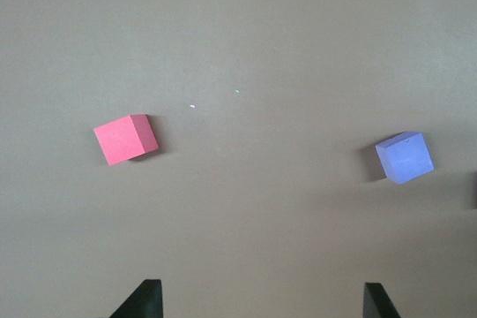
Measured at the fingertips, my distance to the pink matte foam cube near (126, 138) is 422 mm.
